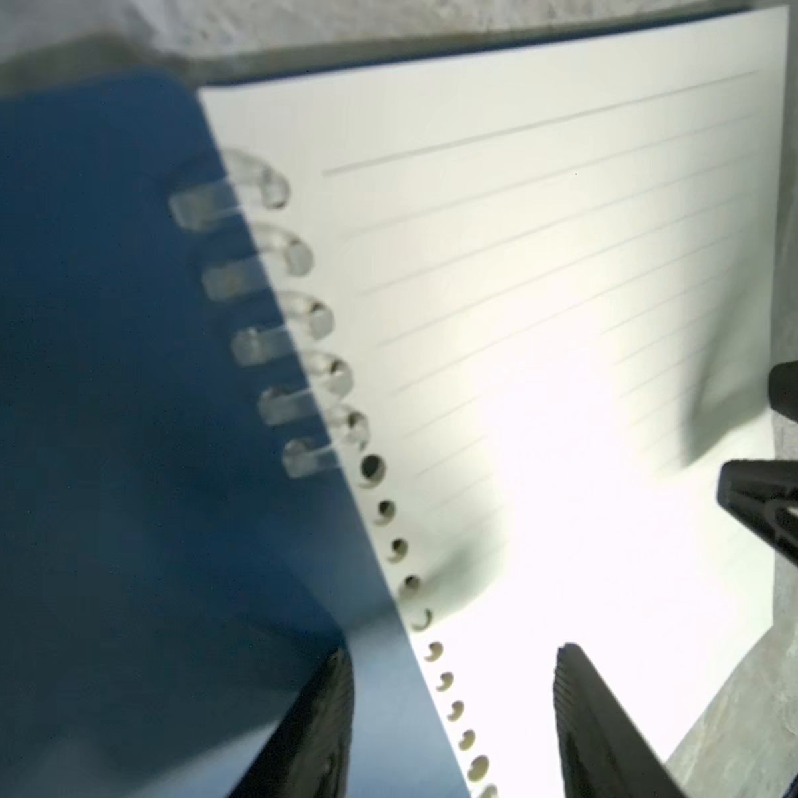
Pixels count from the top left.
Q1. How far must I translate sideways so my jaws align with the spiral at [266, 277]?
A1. Left 3.1 centimetres.

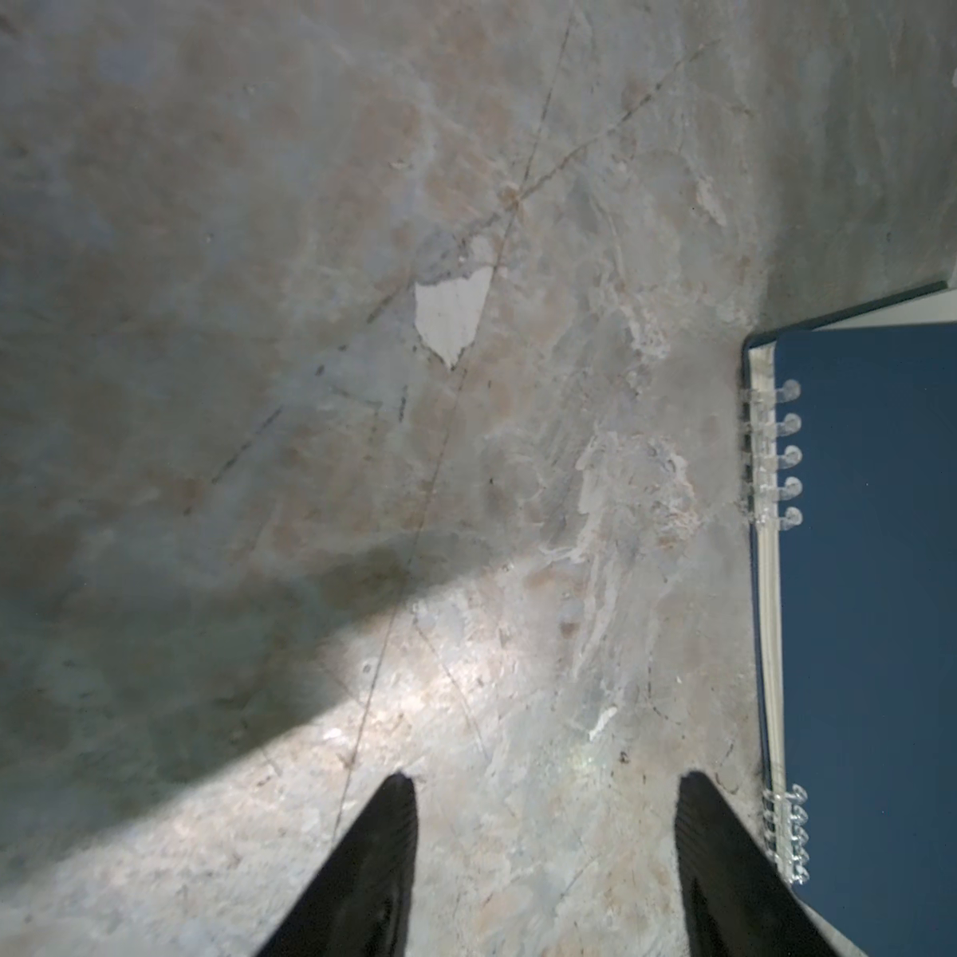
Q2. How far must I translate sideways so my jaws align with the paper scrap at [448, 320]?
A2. Left 2.1 centimetres.

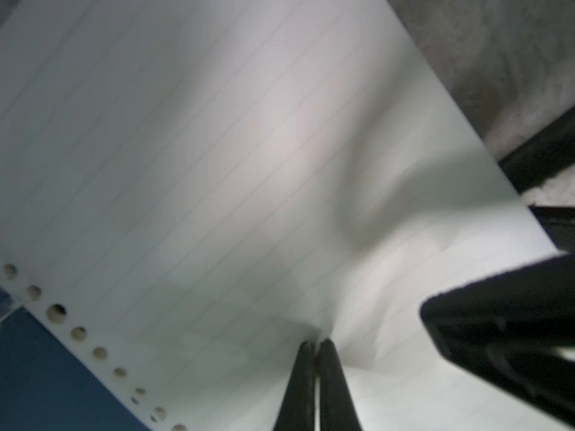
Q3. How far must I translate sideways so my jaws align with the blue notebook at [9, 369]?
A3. Left 10.2 centimetres.

